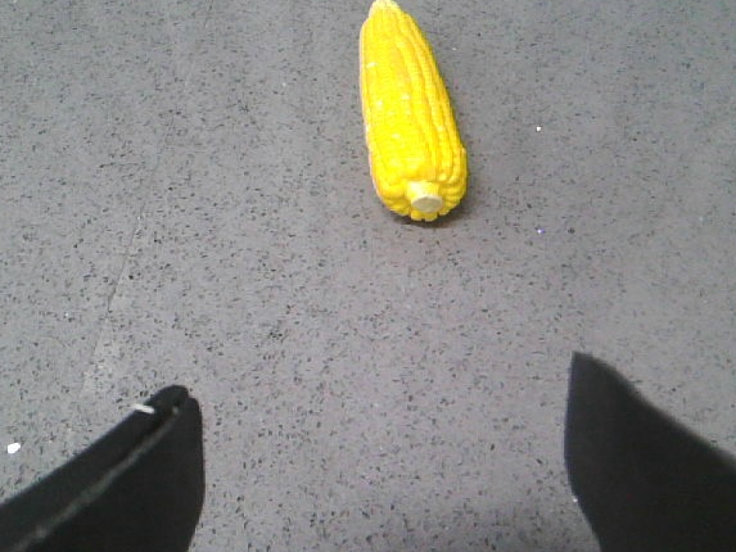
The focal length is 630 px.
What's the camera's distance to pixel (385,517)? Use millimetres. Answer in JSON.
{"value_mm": 262}
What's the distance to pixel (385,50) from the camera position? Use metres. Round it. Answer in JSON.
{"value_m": 0.36}
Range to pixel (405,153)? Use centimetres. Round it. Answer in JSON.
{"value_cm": 31}
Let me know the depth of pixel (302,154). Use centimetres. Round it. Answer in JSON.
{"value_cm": 37}
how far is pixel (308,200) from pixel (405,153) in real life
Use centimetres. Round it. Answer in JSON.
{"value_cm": 7}
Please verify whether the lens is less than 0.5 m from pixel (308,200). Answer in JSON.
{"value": true}
